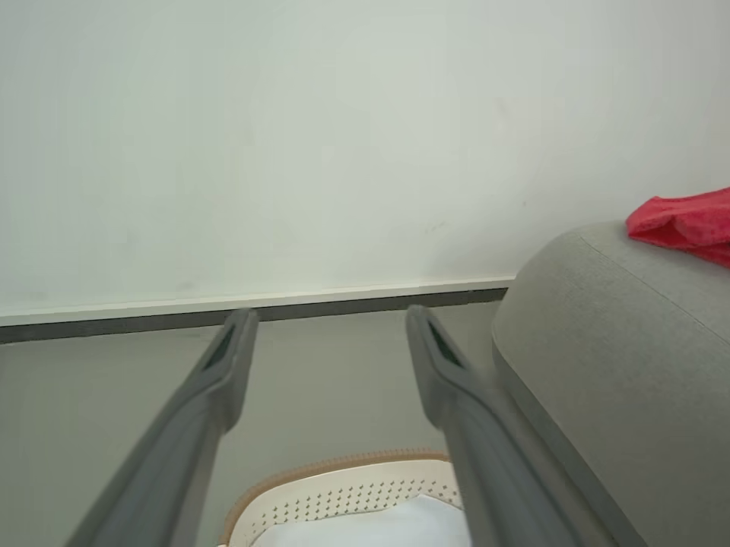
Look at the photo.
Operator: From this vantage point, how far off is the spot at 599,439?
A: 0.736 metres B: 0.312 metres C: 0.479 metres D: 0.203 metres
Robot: C
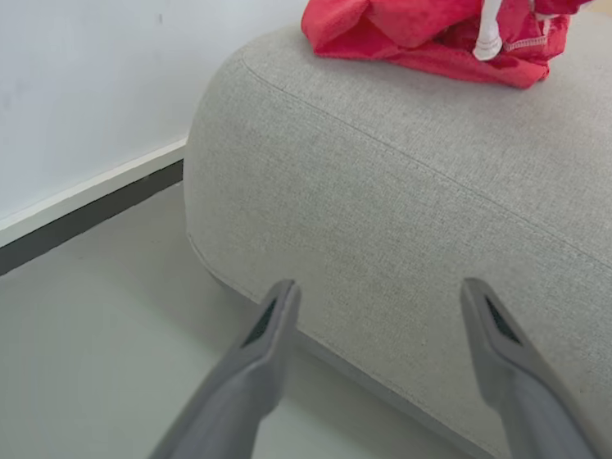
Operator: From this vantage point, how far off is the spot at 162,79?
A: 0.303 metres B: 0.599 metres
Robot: B
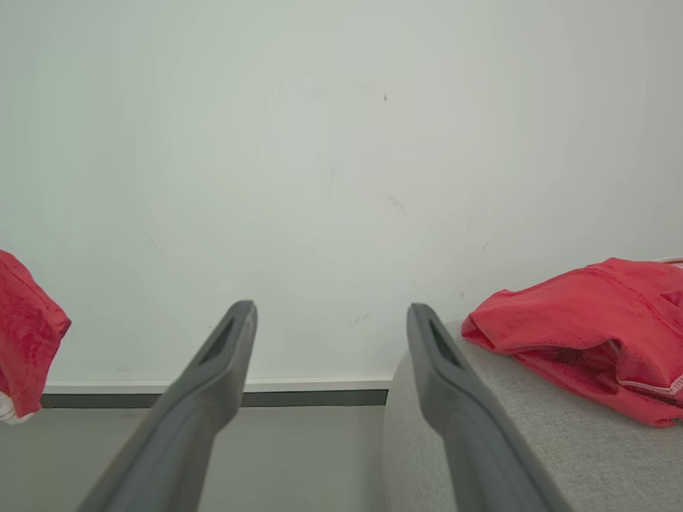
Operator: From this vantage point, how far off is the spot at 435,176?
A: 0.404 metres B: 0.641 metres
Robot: B
